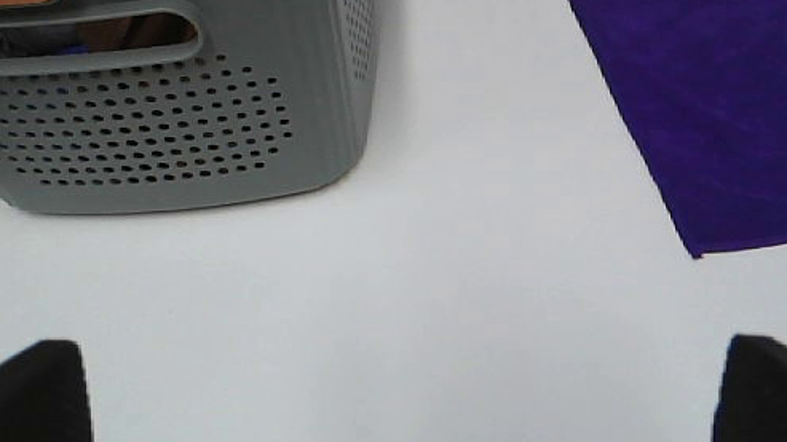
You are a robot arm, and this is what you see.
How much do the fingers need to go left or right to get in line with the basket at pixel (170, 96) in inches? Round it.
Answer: left: 4 in
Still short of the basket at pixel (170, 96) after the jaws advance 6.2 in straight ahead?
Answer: yes
